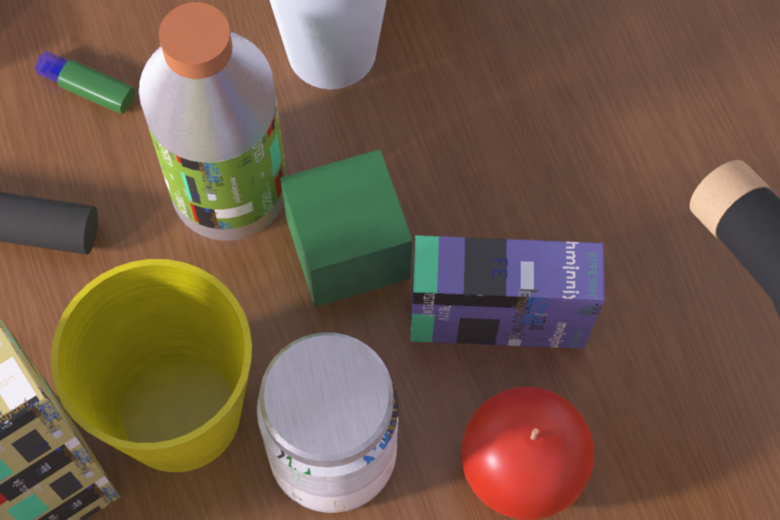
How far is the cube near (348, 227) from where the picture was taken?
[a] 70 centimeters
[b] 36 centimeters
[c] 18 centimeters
[a] 70 centimeters
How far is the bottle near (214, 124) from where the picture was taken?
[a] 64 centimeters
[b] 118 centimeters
[a] 64 centimeters
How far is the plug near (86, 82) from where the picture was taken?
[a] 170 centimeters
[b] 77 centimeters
[b] 77 centimeters
